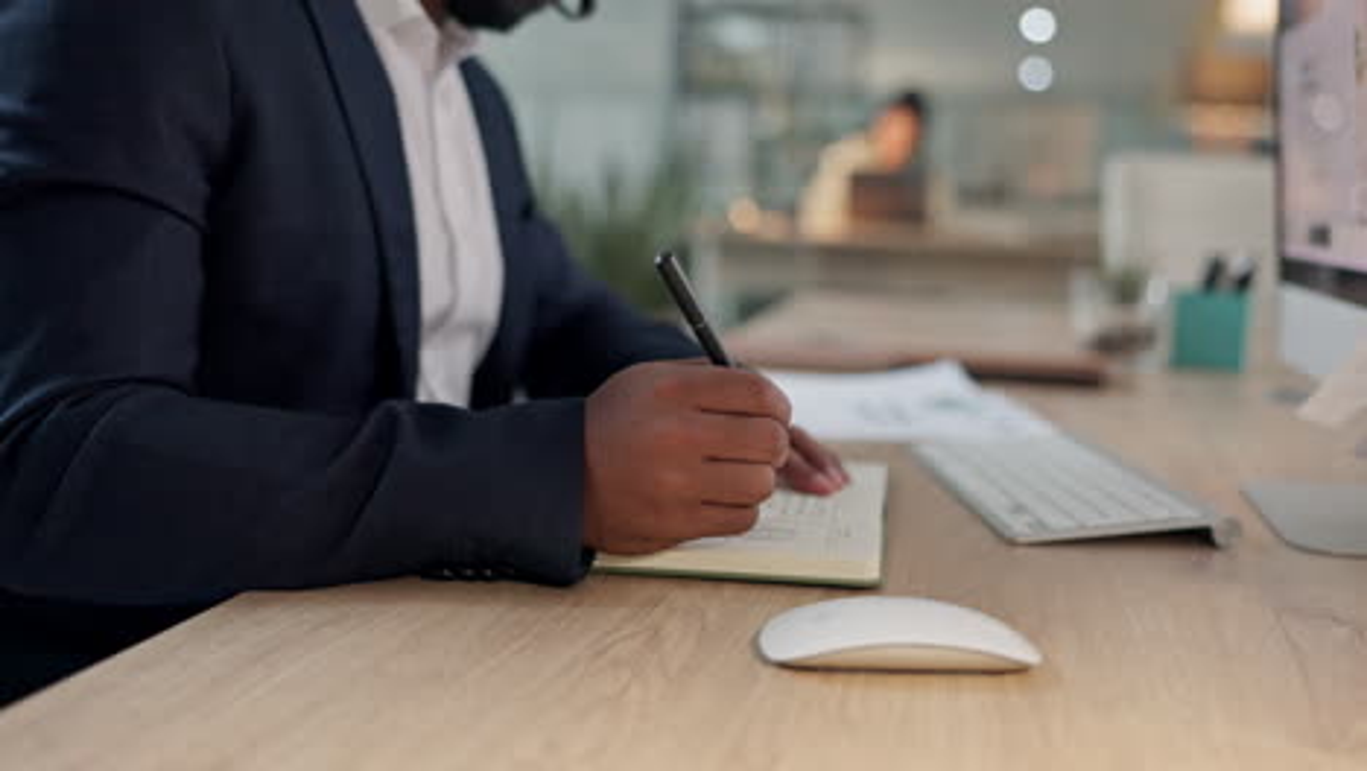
**Question:** What's the end-to-end length of the white computer mouse at <895, 638>?
**Answer:** Roughly 4.4 inches

**Question:** How wide does the hand have to open to take the pen holder cup at <1210, 331>?
**Answer:** Roughly 2.8 inches

**Question:** camera to the white computer mouse at <895, 638> distance pls
**Answer:** Roughly 34.6 inches

